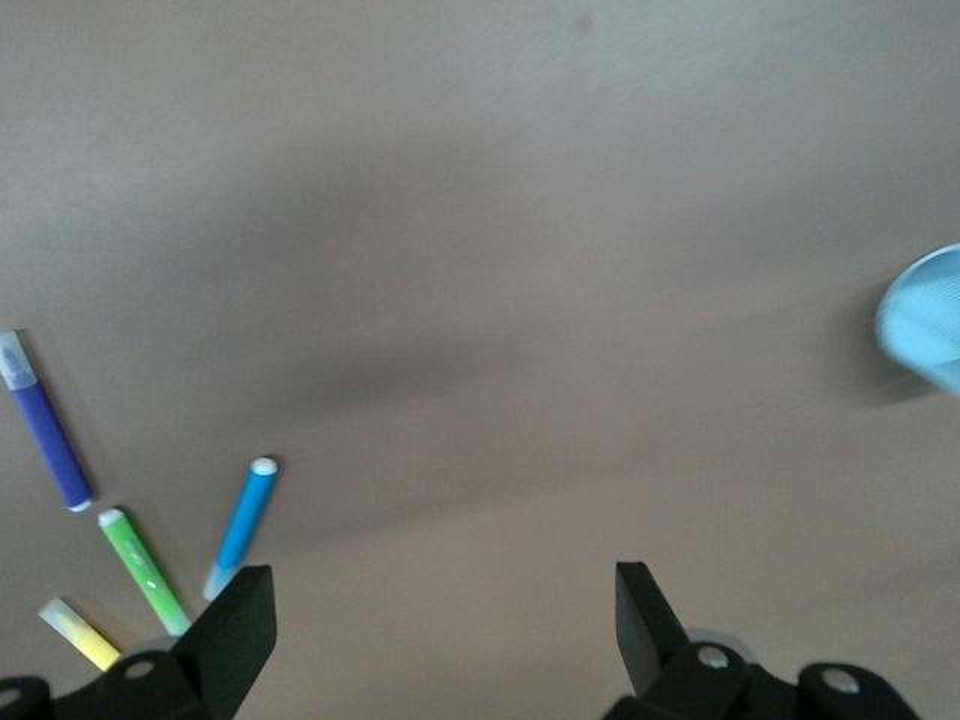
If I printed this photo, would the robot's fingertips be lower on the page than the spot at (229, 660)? No.
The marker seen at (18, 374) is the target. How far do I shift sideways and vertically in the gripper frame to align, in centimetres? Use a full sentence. To line the gripper up with the marker seen at (18, 374) in its own frame, it should move 28.6 cm left and 2.8 cm up.
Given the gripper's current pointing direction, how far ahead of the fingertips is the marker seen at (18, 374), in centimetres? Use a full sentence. Measured along the approach axis, the fingertips are short of the marker seen at (18, 374) by 21.4 cm.
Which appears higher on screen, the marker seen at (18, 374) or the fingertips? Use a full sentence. In the picture, the marker seen at (18, 374) appears higher than the fingertips.
